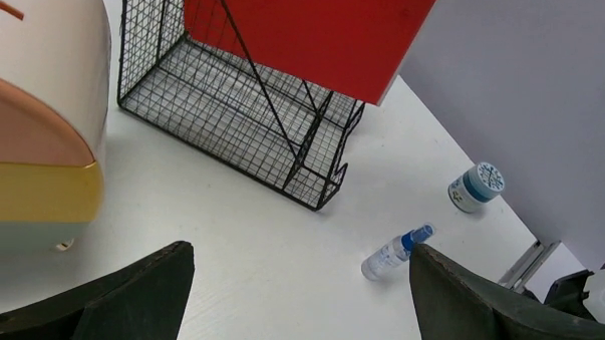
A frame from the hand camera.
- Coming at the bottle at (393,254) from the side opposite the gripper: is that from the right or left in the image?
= right
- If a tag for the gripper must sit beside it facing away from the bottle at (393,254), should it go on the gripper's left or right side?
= left
